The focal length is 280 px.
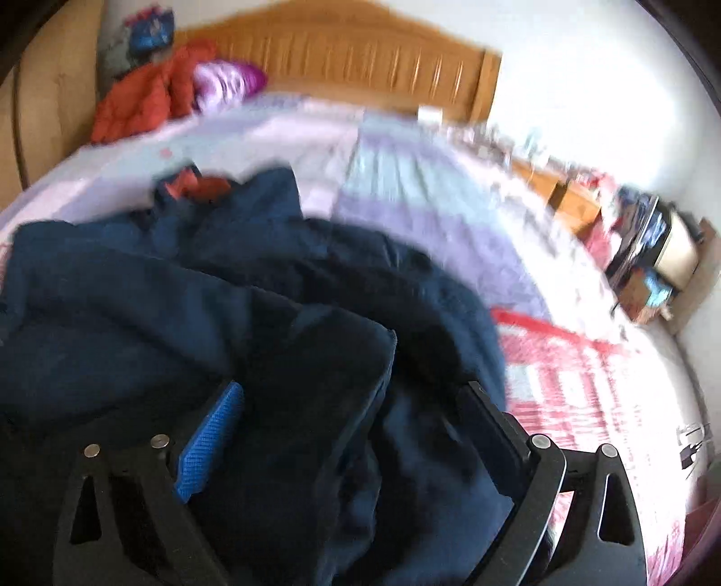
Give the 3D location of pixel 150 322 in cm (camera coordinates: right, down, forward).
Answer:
(-10.1, 0.9, 11.2)

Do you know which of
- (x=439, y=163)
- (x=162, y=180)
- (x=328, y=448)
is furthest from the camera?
(x=439, y=163)

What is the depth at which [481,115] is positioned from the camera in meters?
1.17

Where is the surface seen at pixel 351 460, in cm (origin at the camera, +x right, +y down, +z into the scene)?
(0.0, 6.5, 10.2)

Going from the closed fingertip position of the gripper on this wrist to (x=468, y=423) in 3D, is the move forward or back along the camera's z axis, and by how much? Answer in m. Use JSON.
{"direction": "back", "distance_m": 0.034}

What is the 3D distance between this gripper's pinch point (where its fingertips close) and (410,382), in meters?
0.03

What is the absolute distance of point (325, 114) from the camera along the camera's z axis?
0.96m

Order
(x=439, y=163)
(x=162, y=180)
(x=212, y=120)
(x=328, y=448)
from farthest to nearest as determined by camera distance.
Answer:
(x=212, y=120) → (x=439, y=163) → (x=162, y=180) → (x=328, y=448)

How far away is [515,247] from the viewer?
0.41 m

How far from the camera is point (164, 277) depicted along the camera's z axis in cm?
12.3

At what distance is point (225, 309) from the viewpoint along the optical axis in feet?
0.41

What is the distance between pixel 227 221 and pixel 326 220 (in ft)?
0.33

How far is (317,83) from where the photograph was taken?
3.824 ft

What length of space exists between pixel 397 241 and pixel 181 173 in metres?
0.30

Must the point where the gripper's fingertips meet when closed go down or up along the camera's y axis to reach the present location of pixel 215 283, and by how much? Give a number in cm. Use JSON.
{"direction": "up", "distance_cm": 4.7}

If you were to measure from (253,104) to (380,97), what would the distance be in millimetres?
673

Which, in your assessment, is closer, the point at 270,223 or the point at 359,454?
the point at 359,454

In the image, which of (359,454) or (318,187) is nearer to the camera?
(359,454)

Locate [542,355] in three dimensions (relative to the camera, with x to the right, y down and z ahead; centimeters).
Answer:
(20.7, 5.7, 24.7)

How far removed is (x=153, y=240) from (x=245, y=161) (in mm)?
360

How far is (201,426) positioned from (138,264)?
4.25 inches

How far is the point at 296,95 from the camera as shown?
3.995 ft

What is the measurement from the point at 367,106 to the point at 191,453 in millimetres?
1645

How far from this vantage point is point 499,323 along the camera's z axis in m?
0.27

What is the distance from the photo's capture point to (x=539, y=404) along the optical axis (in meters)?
0.20

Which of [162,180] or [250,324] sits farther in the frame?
[162,180]

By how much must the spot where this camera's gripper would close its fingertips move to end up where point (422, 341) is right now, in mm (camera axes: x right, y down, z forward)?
(34, -17, 7)
